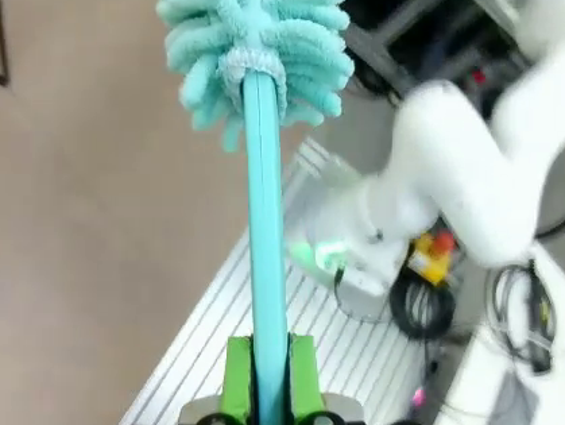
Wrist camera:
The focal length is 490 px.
depth of the spot at pixel (438, 317)
Use inches.
38.7 inches.

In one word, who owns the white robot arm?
Unknown

For the log: distance between the duster at pixel (248, 14) and the spot at pixel (41, 370) in inches?
22.0 inches.

Need depth of the duster at pixel (248, 14) from the camera. Use inches.
5.2 inches.

What is the depth value of the spot at pixel (182, 255) in inches?
25.7 inches.

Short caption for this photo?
Robot gripper holding a teal duster

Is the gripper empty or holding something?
It is holding something between its green fingers.

